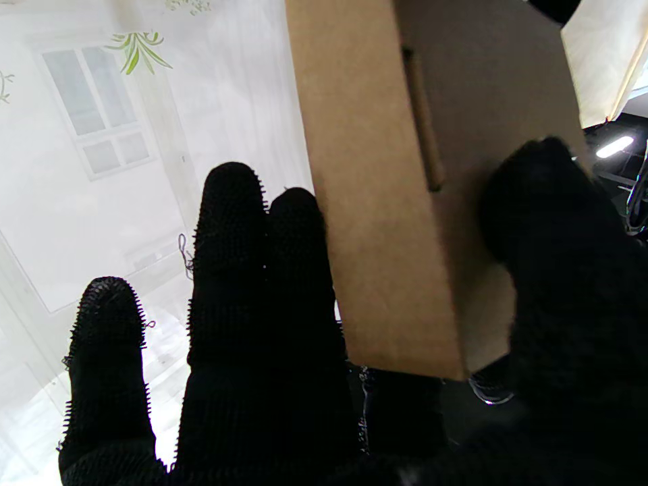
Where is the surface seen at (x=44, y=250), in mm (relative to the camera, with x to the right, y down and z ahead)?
(-352, 9, 444)

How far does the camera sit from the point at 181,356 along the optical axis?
0.634 m

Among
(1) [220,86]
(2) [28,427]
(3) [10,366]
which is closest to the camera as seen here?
(3) [10,366]

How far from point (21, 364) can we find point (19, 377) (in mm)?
17

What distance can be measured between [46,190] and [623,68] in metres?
3.444

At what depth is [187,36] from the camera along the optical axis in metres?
0.533

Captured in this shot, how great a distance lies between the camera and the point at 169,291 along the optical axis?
58.8 centimetres

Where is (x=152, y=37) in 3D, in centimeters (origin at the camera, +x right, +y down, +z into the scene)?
(-23.5, -28.2, 49.5)

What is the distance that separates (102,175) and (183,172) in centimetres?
12.0

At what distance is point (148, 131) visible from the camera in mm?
511

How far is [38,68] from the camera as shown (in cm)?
40.8

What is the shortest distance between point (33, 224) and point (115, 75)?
0.709 feet

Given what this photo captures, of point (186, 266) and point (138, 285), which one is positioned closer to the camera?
point (138, 285)

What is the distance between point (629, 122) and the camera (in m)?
3.777

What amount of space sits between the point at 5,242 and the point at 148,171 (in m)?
0.193

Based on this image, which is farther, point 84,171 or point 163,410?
point 163,410

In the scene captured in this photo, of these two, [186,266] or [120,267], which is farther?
[186,266]

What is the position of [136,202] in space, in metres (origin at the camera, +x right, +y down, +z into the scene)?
(-0.272, -0.059, 0.519)

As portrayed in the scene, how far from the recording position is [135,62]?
0.483 meters

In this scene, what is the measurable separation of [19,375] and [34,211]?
214 mm

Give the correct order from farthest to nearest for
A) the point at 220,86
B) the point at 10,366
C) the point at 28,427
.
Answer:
the point at 220,86, the point at 28,427, the point at 10,366

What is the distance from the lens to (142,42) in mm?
485

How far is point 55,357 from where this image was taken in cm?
47.6
